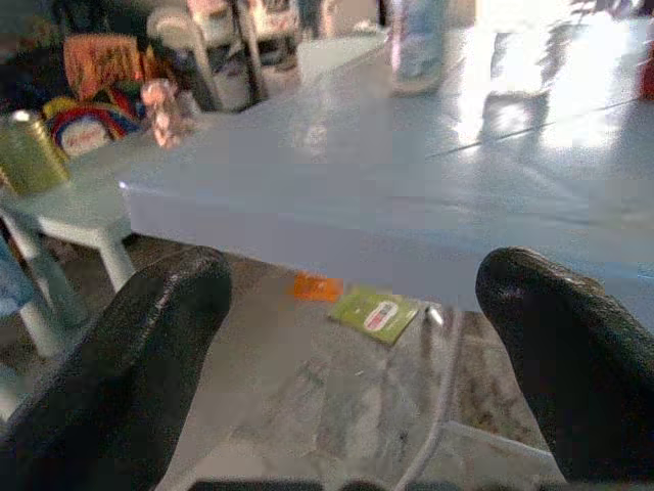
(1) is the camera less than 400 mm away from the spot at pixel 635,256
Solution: yes
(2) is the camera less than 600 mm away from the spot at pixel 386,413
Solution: no
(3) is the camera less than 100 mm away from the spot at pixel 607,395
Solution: yes
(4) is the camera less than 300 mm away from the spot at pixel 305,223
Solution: yes
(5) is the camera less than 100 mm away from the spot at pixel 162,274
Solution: yes
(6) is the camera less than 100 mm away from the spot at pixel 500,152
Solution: no
